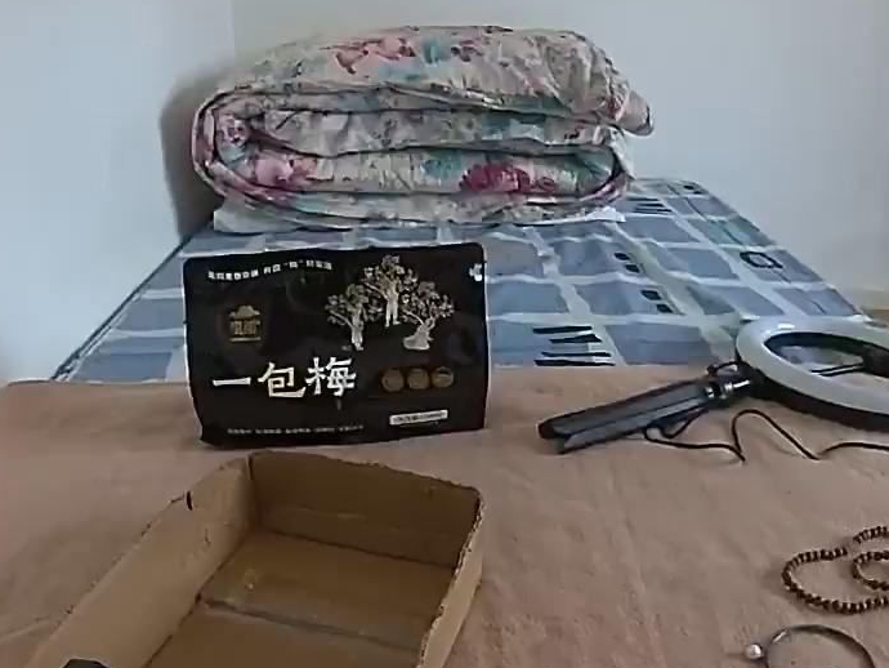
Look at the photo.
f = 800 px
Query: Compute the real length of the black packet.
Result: 9 inches
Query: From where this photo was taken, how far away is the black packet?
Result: 24 inches
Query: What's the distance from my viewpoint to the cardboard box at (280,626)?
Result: 17 inches
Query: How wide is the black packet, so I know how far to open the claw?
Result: 6 inches
